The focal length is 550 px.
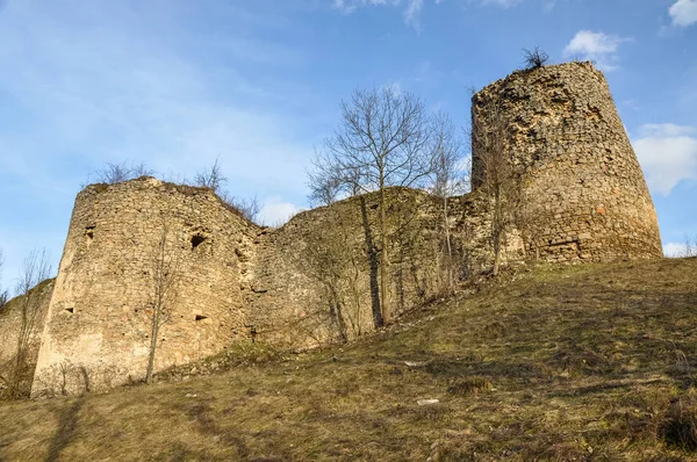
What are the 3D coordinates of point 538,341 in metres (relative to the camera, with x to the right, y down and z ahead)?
(2.80, 1.64, 8.05)

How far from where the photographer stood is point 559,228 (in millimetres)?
13102

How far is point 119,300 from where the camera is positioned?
41.4ft

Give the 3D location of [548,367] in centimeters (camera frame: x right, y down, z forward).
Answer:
(249, 170, 678)

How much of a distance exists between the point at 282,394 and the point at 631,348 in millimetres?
4758

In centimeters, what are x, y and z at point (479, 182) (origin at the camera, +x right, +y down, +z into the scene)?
(362, -134, 1512)

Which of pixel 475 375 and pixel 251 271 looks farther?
pixel 251 271

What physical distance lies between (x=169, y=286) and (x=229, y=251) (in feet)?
8.21

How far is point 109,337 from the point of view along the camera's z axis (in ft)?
40.0

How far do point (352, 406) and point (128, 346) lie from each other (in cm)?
735

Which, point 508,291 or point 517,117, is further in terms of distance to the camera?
point 517,117

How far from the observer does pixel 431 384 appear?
7.10 metres

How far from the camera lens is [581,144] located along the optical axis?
13.8 meters

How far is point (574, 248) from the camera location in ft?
42.1

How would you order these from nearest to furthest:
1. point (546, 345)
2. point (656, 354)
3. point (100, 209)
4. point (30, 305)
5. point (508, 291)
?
1. point (656, 354)
2. point (546, 345)
3. point (508, 291)
4. point (100, 209)
5. point (30, 305)

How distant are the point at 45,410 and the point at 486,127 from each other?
12213mm

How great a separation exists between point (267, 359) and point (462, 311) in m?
5.24

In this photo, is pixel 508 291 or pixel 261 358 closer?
pixel 508 291

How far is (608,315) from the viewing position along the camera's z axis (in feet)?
28.2

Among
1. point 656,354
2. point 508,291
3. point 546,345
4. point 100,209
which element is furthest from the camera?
point 100,209

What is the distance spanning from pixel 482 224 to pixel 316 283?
4638 mm

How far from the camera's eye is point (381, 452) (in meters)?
4.90

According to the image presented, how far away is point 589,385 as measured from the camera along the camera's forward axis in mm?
5754
